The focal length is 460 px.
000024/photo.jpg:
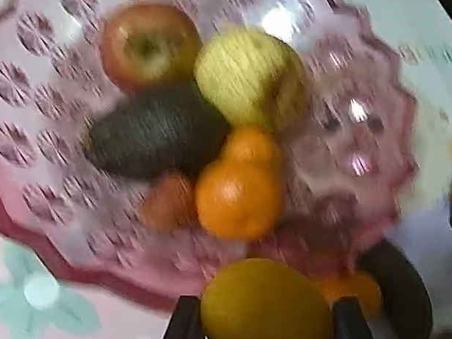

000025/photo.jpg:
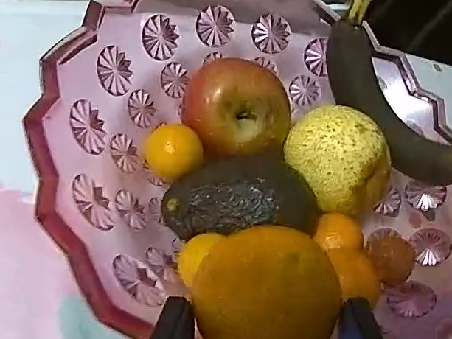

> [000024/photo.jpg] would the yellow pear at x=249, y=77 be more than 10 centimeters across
no
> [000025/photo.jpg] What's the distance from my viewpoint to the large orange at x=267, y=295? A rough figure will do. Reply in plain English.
From where the picture was taken, the large orange at x=267, y=295 is about 11 centimeters away.
